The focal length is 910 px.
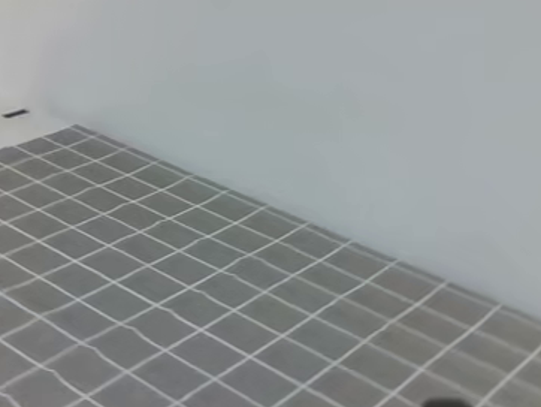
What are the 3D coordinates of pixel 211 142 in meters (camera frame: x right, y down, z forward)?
(-0.059, -0.061, 0.913)

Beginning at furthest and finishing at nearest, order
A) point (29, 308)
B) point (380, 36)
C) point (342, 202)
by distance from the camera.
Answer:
1. point (342, 202)
2. point (380, 36)
3. point (29, 308)

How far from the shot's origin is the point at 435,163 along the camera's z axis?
0.770 meters

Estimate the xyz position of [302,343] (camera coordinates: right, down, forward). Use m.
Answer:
(0.024, 0.104, 0.674)

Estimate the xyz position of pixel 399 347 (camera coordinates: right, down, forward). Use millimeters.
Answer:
(96, 108, 685)

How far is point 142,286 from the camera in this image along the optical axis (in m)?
0.724

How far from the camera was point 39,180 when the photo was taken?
883mm

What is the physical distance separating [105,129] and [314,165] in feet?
0.913

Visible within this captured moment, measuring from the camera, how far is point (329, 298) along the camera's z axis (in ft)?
2.422

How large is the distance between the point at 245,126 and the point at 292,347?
281 millimetres

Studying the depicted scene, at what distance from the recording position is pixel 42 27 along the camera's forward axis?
1.021 metres

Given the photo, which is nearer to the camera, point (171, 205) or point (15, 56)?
point (171, 205)

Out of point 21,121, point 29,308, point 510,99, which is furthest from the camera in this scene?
point 21,121

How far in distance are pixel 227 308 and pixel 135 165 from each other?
28.4 centimetres

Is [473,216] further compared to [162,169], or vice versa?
[162,169]

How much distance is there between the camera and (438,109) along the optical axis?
755 mm

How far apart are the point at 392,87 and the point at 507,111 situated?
98 mm

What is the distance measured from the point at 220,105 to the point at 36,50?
27.5 centimetres

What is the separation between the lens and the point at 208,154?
0.920 meters

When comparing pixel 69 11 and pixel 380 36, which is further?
pixel 69 11

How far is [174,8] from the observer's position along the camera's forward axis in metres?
0.893

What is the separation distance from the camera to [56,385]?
0.594m

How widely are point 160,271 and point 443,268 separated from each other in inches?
9.49
